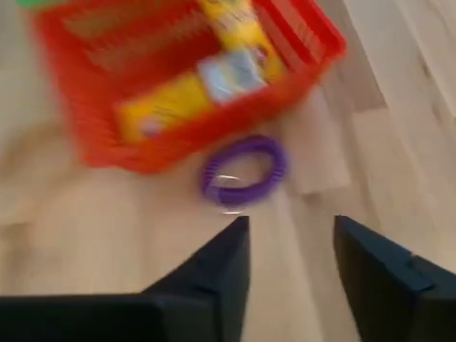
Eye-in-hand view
Find: distance between gripper tips and the red plastic basket near x=89, y=115. A rough figure will do. Reply in plain English. Answer: The distance separating the red plastic basket near x=89, y=115 from the fingertips is 139 millimetres.
